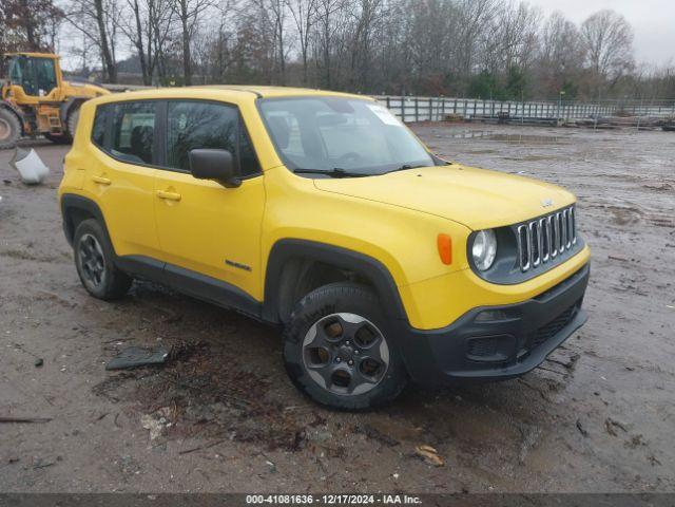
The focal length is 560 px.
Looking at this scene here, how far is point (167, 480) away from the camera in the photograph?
274cm

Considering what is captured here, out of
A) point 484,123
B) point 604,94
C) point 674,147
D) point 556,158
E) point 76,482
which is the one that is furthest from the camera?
point 604,94

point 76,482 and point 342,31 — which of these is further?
point 342,31

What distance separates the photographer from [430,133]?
97.7 feet

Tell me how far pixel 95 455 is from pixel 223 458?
2.21 feet

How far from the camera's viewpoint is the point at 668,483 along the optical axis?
2766 mm

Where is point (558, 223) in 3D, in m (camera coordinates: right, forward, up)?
(1.34, 3.40, 0.18)

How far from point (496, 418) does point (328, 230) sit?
1.49 metres

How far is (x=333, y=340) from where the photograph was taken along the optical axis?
3.21 meters

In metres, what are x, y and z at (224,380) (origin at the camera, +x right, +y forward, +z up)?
(-0.75, 3.68, -0.84)

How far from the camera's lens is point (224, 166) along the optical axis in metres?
3.41

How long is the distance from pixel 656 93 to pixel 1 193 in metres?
63.0

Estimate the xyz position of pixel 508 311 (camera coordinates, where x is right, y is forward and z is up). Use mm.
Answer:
(856, 2795, -287)

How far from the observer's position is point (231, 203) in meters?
3.60

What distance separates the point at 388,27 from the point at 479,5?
66.7 ft

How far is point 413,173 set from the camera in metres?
3.65

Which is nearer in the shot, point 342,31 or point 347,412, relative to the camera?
point 347,412

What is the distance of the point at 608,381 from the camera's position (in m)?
3.75

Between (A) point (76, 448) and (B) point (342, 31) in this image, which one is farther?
(B) point (342, 31)

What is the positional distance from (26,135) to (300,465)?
66.4 ft

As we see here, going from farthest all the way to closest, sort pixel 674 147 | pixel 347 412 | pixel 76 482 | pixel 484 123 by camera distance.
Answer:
pixel 484 123 > pixel 674 147 > pixel 347 412 > pixel 76 482

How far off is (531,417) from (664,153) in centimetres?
2115

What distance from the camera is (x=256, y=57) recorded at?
4619 centimetres
